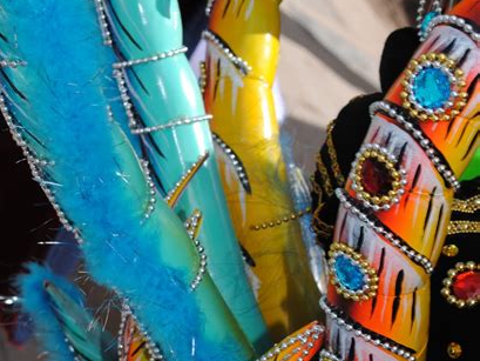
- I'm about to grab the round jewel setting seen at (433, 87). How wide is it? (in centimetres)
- 3.0 centimetres.
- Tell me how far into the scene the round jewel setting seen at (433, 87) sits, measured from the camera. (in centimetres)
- 56.1 centimetres.
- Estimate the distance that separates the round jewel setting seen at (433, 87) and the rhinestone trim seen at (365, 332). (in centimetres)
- 11.7 centimetres.
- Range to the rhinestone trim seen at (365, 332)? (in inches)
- 23.7 inches.
